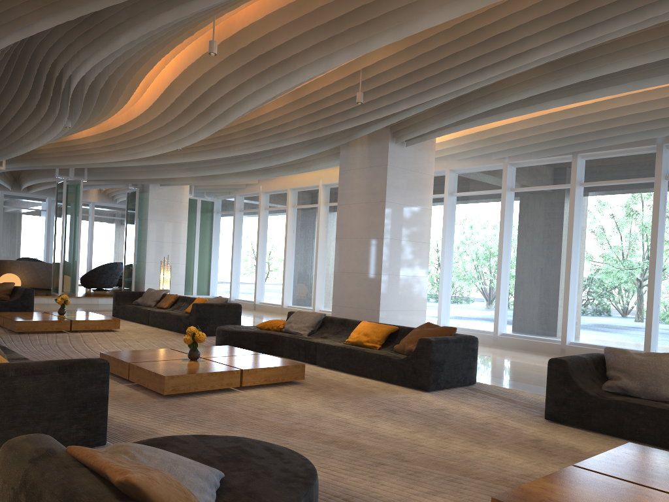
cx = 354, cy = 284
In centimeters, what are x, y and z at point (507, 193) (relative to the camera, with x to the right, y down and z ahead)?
(292, -173, 1104)

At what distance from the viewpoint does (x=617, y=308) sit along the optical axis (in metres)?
9.65

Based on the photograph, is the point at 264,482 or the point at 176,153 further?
the point at 176,153

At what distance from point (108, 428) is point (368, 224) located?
6.65 metres

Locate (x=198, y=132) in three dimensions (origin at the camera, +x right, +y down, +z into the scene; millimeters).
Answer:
(-2841, -2775, 10576)

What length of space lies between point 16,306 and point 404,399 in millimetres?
9328

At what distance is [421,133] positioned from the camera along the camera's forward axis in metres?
9.19

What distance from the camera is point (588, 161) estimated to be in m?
10.1

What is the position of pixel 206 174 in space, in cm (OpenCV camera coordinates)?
(-370, -274, 1451)

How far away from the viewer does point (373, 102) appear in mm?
8269

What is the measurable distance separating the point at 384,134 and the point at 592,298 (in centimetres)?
455

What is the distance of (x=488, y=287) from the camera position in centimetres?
1149

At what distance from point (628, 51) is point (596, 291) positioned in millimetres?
4900

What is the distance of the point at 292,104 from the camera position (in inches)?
373

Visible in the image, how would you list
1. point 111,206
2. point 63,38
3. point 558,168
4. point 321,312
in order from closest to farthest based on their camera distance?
point 63,38, point 558,168, point 321,312, point 111,206

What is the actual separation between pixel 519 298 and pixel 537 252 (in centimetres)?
92

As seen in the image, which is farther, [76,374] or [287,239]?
[287,239]

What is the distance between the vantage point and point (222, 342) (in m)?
8.41

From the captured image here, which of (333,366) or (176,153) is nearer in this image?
(333,366)

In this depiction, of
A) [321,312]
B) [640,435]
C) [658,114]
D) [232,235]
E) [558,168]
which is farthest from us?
[232,235]

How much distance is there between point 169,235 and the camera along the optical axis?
17.4m

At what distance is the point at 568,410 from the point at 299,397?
2460mm

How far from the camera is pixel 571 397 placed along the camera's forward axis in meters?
4.98
